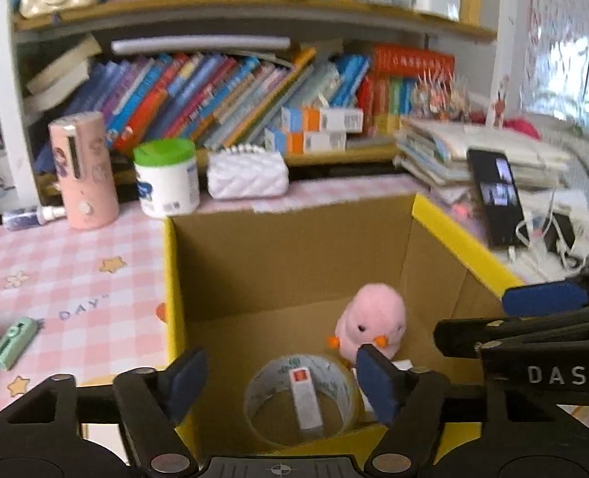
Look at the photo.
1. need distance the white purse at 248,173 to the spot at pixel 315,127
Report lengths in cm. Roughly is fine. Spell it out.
Eighteen centimetres
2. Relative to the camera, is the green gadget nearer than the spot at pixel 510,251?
Yep
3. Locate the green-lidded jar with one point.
166,179
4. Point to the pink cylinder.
84,171
